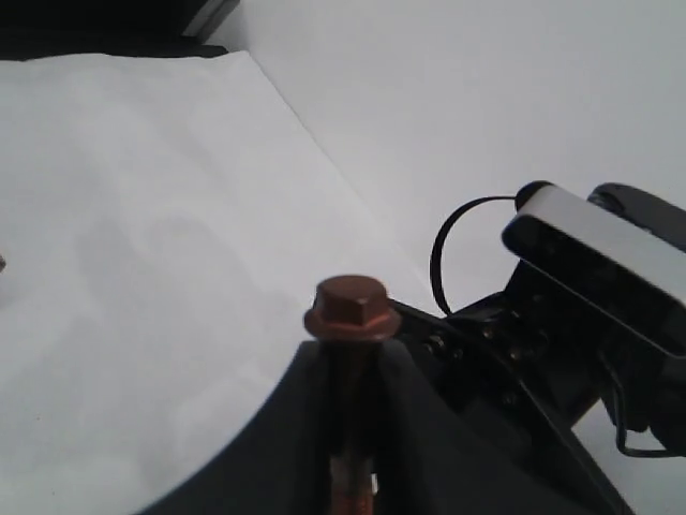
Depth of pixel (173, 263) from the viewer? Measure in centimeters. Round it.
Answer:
42 centimeters
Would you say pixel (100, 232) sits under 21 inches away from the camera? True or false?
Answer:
true
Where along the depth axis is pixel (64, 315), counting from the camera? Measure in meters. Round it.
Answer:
0.33 meters
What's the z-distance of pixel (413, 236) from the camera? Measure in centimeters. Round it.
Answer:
76 centimeters
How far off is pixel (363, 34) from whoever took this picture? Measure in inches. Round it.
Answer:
27 inches
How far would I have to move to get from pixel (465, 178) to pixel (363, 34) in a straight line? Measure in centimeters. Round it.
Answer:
23 centimeters
